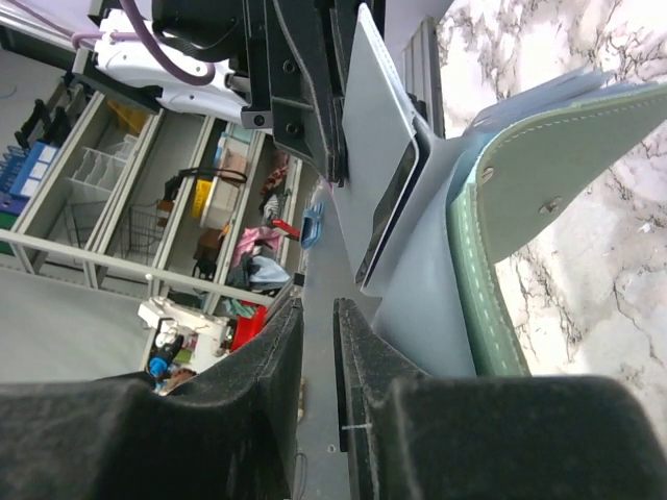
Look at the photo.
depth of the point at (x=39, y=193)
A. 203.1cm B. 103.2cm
A. 203.1cm

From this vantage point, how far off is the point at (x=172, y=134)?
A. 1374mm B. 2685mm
B. 2685mm

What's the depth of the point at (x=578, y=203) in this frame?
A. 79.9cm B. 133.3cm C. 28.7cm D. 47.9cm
C. 28.7cm

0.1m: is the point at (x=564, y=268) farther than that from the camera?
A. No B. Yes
B. Yes

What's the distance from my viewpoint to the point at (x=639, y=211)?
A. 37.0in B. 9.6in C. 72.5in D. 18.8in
B. 9.6in

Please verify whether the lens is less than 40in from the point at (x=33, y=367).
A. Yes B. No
B. No

